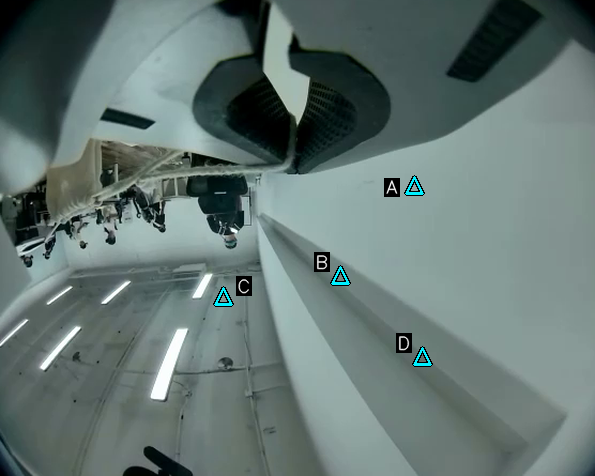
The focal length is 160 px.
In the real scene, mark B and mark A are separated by 17 inches, point to point.
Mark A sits 12 inches from the camera.
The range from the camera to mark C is 150 inches.
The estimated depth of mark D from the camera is 10 inches.
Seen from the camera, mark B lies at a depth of 25 inches.
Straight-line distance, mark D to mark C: 171 inches.
